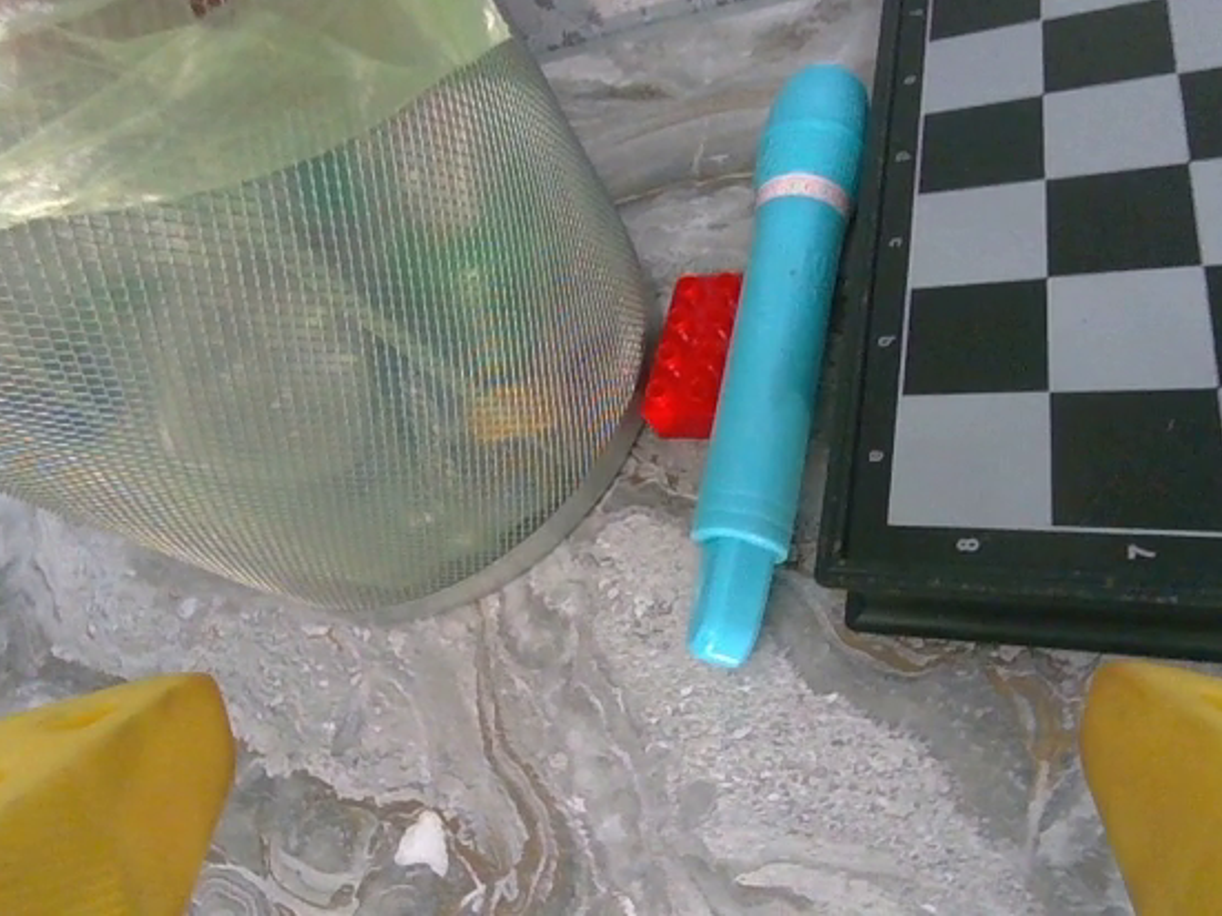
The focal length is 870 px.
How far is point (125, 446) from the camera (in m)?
0.221
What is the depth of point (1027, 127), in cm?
28.8
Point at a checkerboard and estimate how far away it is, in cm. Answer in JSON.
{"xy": [1134, 229], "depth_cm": 25.2}
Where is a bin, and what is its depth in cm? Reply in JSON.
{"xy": [269, 362], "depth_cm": 21.4}
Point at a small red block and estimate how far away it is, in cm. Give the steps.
Location: (697, 355)
Edge pixels: (672, 437), (706, 276)
Apparent size = sqrt((706 - 672)^2 + (437 - 276)^2) = 165 px
Actual size: about 6.5 cm
Distance = focal length * actual size / apparent size = 870 * 6.5 / 165 = 34.3 cm
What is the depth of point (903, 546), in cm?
22.9
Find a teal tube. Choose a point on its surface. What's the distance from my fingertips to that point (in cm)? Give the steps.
Where the fingertips would meet: at (658, 712), depth: about 9.3 cm
Teal tube: at (779, 340), depth: about 29.4 cm
Forward = object depth - fingertip depth = 29.4 - 9.3 = 20.1 cm
Right of the fingertips: about 4.3 cm
Down from the fingertips: about -5.0 cm
Total distance = sqrt(forward^2 + right^2 + down^2) = sqrt(20.1^2 + 4.3^2 + (-5.0)^2) = 21.2 cm
